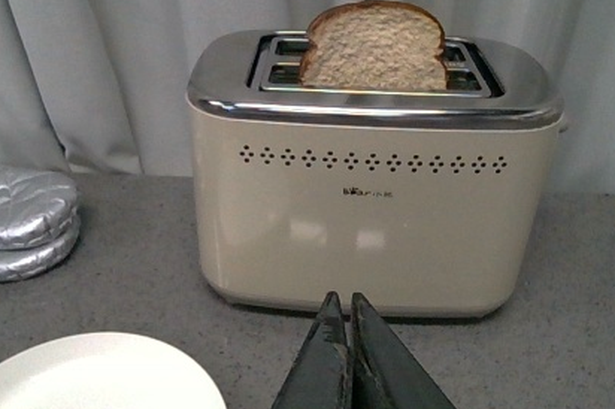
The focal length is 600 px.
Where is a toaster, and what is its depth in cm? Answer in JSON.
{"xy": [375, 176], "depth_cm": 38.6}
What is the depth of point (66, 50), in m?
0.563
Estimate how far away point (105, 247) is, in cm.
54.6
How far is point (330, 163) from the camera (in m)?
0.384
